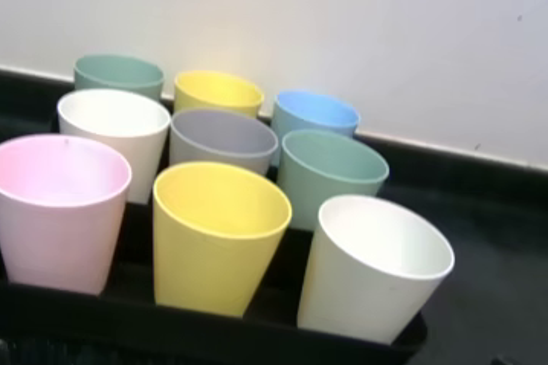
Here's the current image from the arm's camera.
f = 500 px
Q1. will need to grip the white cup near (347,289), how wide is it
Round it. Answer in a sentence.
A1. It measures about 7 centimeters.

Q2. Do you know how wide the yellow cup near (222,208) is? Round it. Tell me briefly.
A2. Close to 7 centimeters.

Q3. Which is closer to where the photo was taken from, the yellow cup near (222,208) or the white cup near (347,289)? Answer in a sentence.
A3. The white cup sits closer.

